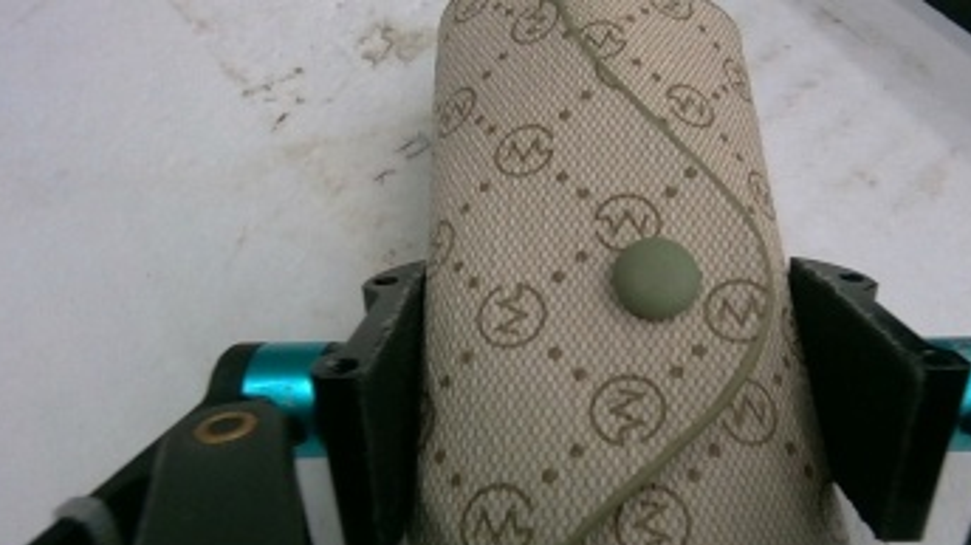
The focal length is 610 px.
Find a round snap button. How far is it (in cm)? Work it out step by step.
Location: (653, 278)
Opposite edges: (623, 248), (685, 310)
Apparent size = sqrt((685 - 623)^2 + (310 - 248)^2) = 88 px
Physical size ≈ 1.0 cm
Depth = focal length * physical size / apparent size = 610 * 1.0 / 88 = 6.9 cm
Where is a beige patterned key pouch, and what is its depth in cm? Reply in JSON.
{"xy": [608, 351], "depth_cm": 7.1}
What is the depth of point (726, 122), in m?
0.09
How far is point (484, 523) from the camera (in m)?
0.07
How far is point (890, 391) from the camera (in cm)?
6.8
